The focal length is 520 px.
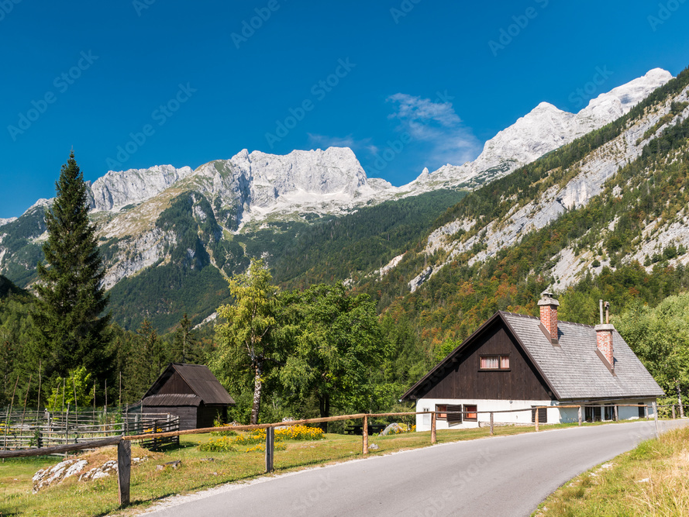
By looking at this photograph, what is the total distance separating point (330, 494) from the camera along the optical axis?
32.3ft

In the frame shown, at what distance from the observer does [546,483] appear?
36.4 ft

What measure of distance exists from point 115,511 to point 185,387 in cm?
4009

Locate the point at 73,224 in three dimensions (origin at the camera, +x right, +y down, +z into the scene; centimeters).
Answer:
(-2678, -335, 5221)

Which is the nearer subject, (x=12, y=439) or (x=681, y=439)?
(x=681, y=439)

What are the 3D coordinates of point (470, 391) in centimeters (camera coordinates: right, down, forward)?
(890, 935, 3664)

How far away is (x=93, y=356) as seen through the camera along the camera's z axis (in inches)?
1884

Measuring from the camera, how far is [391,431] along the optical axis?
3600 cm

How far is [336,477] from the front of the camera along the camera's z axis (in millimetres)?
11824

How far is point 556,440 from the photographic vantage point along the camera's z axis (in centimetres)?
1978

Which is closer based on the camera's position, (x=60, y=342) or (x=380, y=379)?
(x=60, y=342)

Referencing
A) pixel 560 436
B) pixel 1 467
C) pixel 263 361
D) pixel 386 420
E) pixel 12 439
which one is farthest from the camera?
pixel 386 420

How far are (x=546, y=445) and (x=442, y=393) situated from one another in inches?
791

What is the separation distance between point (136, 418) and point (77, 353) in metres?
14.4

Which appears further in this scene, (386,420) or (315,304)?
(386,420)

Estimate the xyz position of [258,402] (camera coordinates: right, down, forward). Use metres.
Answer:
(-6.63, 11.15, 40.51)

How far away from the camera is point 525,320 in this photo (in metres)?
37.6

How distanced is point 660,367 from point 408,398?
3412cm

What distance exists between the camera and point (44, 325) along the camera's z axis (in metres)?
47.9

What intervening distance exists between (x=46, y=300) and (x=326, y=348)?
87.9 ft

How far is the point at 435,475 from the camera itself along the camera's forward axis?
11974mm

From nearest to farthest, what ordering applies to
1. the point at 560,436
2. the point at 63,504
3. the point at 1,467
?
the point at 63,504, the point at 560,436, the point at 1,467

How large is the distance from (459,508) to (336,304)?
1551 inches
